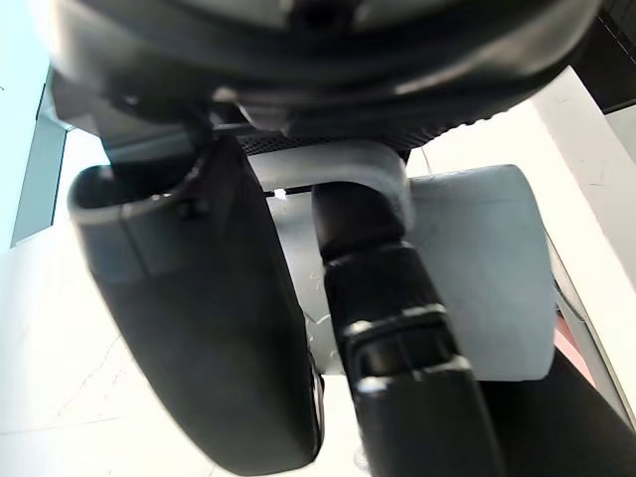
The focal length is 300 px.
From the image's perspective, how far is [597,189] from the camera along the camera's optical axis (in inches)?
8.29

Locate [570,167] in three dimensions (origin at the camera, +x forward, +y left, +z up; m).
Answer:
(0.222, -0.186, 0.055)

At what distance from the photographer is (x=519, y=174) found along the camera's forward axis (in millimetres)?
80

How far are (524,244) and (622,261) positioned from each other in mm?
194

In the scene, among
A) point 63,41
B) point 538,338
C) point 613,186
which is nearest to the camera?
point 63,41

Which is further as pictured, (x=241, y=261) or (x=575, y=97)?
(x=575, y=97)

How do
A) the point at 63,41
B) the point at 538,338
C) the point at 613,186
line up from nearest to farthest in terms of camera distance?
1. the point at 63,41
2. the point at 538,338
3. the point at 613,186

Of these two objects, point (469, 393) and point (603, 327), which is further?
point (603, 327)

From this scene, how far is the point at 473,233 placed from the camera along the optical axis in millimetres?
79

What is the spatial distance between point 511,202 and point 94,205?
0.091 metres

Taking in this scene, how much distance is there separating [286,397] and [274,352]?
13 millimetres

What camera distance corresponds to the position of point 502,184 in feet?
0.261

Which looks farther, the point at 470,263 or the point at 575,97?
the point at 575,97

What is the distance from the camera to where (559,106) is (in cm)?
23.3

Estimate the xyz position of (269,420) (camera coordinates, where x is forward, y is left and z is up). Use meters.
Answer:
(0.067, 0.012, -0.040)

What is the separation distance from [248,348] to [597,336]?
12.64 inches

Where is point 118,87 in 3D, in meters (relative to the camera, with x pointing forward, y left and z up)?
(0.048, 0.032, 0.024)

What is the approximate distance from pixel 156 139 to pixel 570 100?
0.300 m

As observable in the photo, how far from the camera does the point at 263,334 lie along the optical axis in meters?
0.061

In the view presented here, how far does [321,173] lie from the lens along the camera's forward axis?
0.246 feet

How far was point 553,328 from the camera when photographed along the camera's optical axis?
7.2cm

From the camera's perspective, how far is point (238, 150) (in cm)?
6.0
